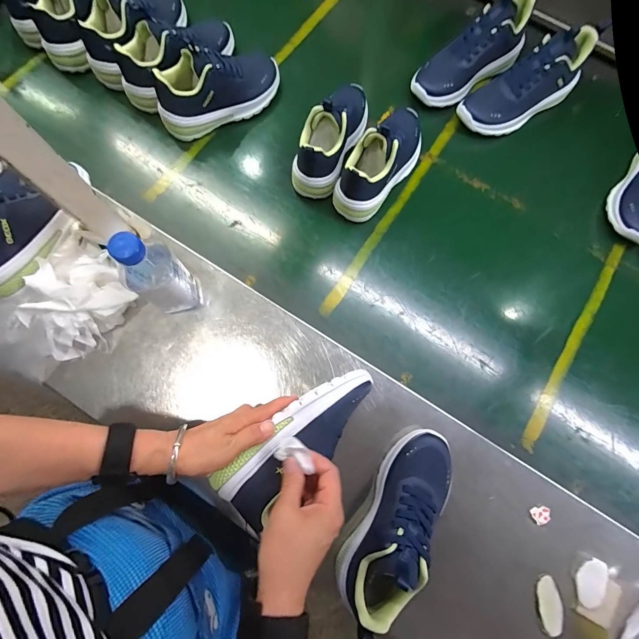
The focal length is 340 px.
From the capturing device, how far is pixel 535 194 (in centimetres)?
60.9

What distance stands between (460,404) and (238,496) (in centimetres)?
33.1

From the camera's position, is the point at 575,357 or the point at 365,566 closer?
the point at 365,566

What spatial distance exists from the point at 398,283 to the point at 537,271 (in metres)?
0.23

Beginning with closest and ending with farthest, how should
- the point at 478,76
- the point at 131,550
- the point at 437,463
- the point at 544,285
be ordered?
the point at 131,550 < the point at 437,463 < the point at 544,285 < the point at 478,76

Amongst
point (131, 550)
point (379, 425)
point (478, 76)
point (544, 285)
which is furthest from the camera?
point (478, 76)

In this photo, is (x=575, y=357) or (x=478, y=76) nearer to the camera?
(x=575, y=357)

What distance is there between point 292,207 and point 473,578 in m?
0.59

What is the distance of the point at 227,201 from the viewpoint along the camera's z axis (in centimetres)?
56.8

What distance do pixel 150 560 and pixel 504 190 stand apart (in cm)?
73.5

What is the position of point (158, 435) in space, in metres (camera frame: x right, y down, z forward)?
(-0.158, 0.114, 0.337)

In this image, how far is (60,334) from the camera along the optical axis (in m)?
0.46

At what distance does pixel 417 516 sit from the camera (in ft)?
1.23

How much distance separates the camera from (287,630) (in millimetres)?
254

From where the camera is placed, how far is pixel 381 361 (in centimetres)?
52.5

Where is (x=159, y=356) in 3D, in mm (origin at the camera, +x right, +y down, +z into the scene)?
(-224, 52, 482)

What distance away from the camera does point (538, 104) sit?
600 millimetres

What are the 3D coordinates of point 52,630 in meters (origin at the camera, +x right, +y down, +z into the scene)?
(-0.165, 0.192, 0.212)

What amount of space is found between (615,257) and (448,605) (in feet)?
1.91

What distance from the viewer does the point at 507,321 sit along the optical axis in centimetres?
53.8

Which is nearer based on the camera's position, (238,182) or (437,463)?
(437,463)

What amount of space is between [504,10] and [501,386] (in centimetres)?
59.1

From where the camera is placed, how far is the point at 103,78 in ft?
1.94
